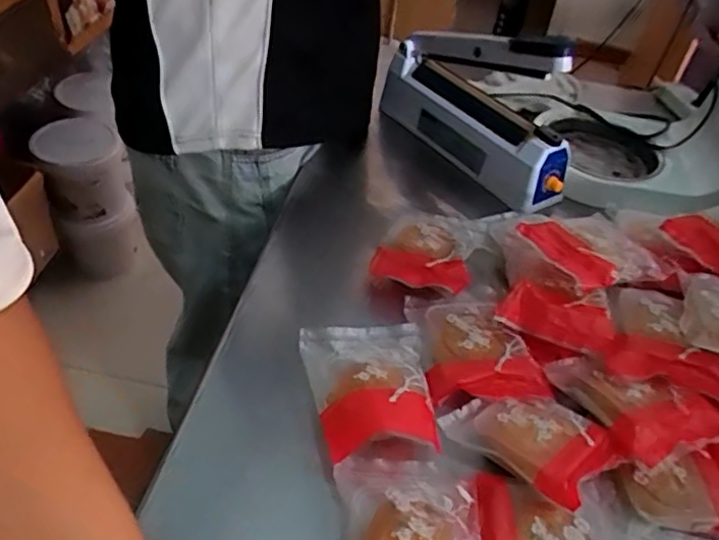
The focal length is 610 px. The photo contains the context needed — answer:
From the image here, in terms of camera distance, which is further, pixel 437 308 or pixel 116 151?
pixel 116 151

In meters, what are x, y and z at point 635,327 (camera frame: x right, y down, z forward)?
(0.252, 0.052, 0.557)

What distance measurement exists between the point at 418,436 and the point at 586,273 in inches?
8.75

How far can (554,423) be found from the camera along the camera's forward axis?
0.489 meters

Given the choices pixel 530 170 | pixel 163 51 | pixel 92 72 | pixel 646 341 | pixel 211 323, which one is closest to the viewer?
pixel 646 341

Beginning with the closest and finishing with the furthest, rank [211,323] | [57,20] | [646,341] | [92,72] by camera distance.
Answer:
[646,341]
[211,323]
[57,20]
[92,72]

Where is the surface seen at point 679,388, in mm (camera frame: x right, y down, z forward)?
(273, 101, 521)

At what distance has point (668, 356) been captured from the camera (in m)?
0.533

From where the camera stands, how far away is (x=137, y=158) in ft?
2.426

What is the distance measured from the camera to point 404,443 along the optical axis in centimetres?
48.1

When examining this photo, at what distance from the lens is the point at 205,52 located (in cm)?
62.4

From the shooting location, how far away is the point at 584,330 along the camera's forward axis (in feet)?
1.790

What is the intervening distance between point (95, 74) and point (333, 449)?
1.280 metres

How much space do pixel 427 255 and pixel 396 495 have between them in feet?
0.842

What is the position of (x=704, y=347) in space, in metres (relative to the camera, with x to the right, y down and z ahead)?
(0.296, 0.067, 0.525)

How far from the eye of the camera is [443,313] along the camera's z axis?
573 millimetres

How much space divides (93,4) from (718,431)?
4.180ft

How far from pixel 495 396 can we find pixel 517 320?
77 mm

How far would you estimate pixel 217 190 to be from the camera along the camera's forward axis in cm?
72.2

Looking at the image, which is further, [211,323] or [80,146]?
[80,146]

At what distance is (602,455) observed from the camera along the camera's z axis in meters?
0.451

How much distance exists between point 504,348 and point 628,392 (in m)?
0.106

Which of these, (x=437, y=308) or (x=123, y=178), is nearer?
(x=437, y=308)
